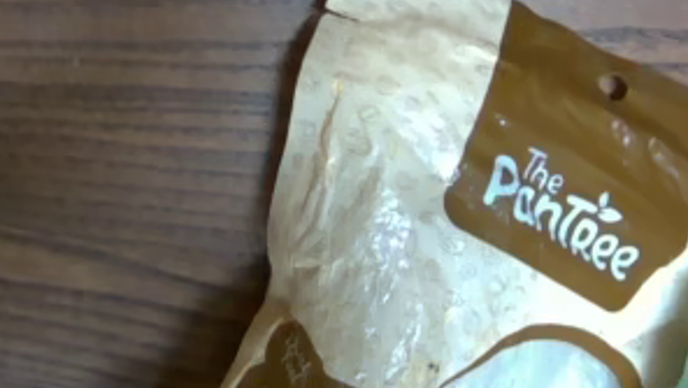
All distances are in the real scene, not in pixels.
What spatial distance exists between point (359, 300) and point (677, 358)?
96mm

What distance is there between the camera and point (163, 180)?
20.3cm

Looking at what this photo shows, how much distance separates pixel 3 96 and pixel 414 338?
0.124 metres

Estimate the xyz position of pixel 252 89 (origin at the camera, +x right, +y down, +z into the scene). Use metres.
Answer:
(-0.025, -0.028, 0.202)

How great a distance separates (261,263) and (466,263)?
0.189 ft

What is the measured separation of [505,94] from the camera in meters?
0.190

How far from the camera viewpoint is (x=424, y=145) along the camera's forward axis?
0.182m

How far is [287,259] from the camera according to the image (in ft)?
0.604

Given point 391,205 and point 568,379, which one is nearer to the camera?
point 391,205

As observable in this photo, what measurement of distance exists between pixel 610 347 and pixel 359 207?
8.4 cm

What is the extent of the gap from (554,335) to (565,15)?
0.084 metres

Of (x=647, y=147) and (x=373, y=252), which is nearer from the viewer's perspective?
(x=373, y=252)

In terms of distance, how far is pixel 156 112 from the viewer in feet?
0.655

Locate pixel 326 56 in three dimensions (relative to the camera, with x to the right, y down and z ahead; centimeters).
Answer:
(-0.5, -3.3, 18.3)

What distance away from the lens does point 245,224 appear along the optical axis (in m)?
0.208

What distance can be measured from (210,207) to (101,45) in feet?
0.173

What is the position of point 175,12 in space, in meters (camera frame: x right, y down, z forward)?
(-0.045, -0.048, 0.196)

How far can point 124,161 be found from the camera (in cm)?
20.1

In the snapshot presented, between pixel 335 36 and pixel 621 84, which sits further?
pixel 621 84

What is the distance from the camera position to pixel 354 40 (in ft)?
0.607

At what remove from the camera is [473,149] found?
7.29 inches
